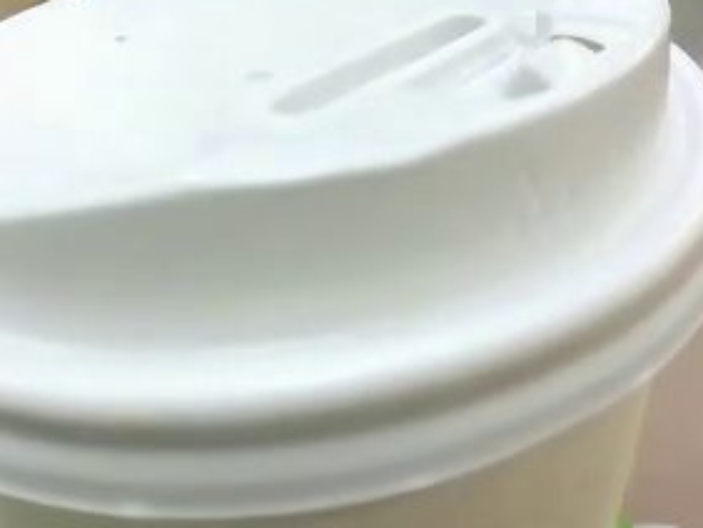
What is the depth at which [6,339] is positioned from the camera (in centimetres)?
6.6

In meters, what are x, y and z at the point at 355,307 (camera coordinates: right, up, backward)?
(0.000, -0.003, -0.064)

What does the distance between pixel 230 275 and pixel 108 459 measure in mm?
16

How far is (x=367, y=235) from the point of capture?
2.45 inches

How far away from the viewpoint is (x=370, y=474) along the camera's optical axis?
0.063m

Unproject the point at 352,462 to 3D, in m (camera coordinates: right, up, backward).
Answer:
(0.000, -0.014, -0.062)

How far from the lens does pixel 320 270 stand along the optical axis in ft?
0.205

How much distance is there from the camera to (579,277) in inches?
2.64

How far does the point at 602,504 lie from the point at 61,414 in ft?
0.183

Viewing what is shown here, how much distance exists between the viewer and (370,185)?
0.061 m

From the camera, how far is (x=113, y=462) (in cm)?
6.3

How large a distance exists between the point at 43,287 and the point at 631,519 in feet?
0.921

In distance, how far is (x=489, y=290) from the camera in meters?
0.066

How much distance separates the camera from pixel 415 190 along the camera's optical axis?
0.062 meters

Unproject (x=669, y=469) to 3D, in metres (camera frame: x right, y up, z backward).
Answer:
(0.119, -0.077, -0.320)
